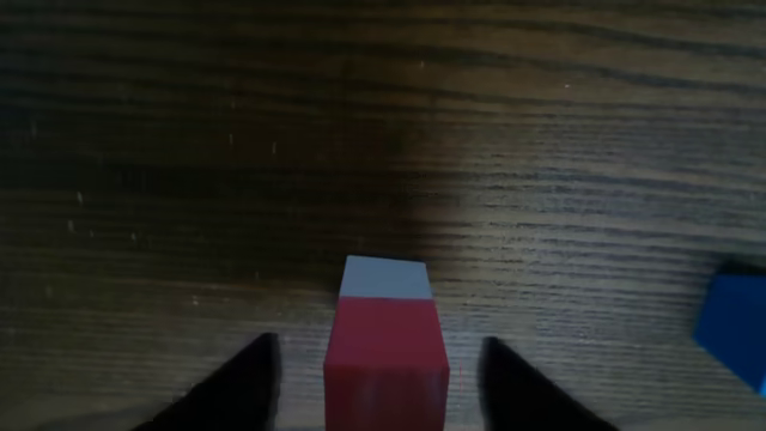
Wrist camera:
Tell me whether the blue cube is left or right of the end effector.
=> Right for the blue cube.
What's the along-axis gap between the gripper tips and the blue cube?
=> Approximately 1.1 inches.
